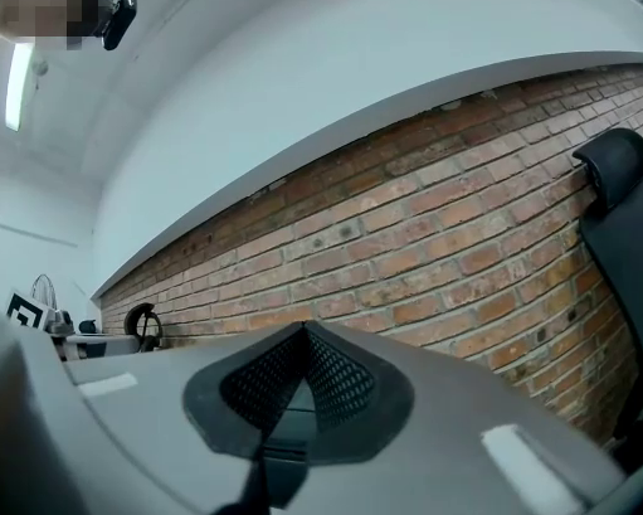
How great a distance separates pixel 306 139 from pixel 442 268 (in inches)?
17.60

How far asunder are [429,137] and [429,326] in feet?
1.588

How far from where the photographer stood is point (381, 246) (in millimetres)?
458

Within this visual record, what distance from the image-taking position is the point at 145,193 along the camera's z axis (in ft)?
2.493

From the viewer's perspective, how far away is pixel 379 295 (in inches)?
17.76

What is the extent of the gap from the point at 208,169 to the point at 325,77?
0.477m

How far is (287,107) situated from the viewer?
43.1 cm

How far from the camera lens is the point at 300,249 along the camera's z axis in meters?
0.539

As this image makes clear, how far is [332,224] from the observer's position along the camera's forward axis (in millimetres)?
509

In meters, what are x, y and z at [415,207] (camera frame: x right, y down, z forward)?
(0.235, -0.119, 0.434)

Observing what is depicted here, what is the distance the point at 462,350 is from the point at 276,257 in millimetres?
542

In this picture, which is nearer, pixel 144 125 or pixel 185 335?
pixel 185 335

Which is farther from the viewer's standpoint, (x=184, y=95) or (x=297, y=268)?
(x=184, y=95)

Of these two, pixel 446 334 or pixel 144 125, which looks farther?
pixel 144 125

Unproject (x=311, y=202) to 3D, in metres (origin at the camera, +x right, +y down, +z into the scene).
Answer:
(-0.029, -0.162, 0.538)

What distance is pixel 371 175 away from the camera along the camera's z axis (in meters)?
0.477

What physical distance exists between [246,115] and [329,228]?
477mm

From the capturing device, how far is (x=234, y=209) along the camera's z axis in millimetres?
653

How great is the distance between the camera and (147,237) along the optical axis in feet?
2.219

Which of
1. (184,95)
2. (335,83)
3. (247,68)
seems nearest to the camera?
(335,83)

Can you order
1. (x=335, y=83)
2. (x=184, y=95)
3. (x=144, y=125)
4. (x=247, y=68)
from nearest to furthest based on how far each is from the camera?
(x=335, y=83) < (x=247, y=68) < (x=184, y=95) < (x=144, y=125)

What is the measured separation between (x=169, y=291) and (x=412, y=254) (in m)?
1.037

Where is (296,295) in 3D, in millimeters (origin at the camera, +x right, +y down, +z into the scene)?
(-70, 107, 529)
